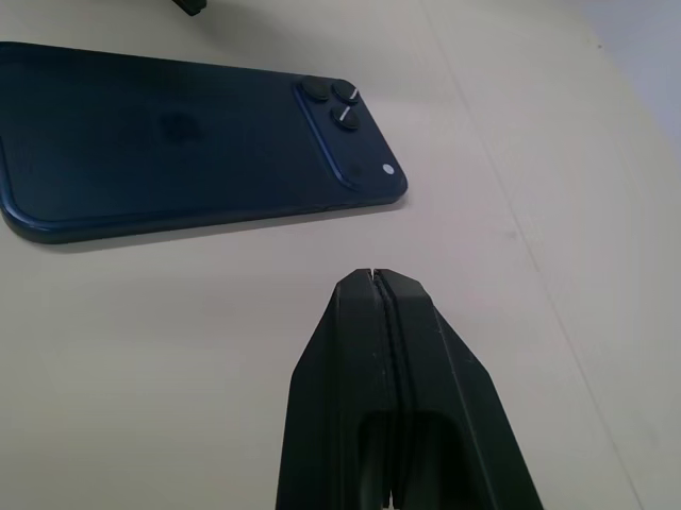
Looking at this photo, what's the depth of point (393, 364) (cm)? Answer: 6.3
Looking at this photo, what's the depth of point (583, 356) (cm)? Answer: 20.7
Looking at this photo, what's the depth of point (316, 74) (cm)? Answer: 23.5
